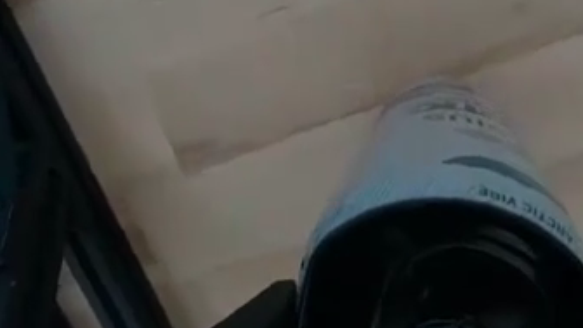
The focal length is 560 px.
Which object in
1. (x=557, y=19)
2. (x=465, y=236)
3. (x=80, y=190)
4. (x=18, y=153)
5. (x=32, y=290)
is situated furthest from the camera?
(x=80, y=190)

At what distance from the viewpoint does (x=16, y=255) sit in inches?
9.11

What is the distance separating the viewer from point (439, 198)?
0.276ft

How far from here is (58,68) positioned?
0.902 feet

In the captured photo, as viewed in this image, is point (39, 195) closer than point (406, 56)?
No

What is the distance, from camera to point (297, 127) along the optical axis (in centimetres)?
24.8

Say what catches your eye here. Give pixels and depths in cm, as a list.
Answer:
- silver-and-white can [448, 287]: 8.6 cm

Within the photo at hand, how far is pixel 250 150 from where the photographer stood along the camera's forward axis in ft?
0.843

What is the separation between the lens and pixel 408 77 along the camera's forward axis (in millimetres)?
229

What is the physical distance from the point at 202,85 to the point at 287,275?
3.65 inches

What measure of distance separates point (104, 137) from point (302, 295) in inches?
8.09

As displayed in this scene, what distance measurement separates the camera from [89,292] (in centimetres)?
27.6

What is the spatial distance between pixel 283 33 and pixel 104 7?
0.078 metres

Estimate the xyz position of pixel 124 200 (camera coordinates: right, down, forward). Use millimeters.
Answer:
(-76, 18, 282)

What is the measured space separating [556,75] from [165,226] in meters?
0.187

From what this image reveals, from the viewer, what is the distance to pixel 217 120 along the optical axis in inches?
10.17

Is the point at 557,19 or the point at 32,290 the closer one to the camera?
the point at 557,19

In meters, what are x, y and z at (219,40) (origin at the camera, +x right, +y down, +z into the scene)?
(-0.028, -0.051, 0.250)
